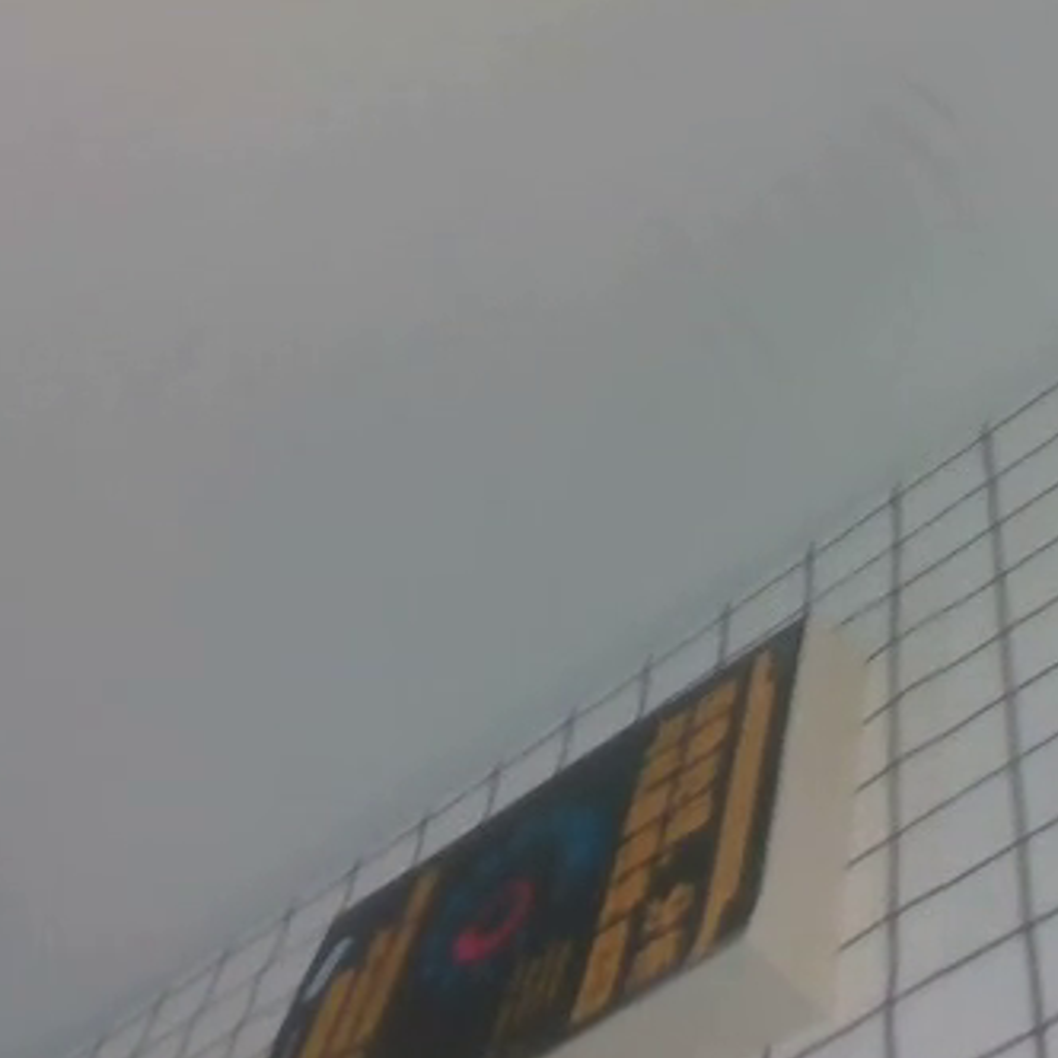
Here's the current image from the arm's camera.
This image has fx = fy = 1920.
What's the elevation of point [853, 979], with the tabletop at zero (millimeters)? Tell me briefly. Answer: It's 0 millimetres up.
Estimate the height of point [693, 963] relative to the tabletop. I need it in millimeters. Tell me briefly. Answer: It's 31 millimetres up.
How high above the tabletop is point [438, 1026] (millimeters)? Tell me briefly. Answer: It's 28 millimetres up.
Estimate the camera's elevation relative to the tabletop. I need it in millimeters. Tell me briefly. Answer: The camera is at 287 millimetres.
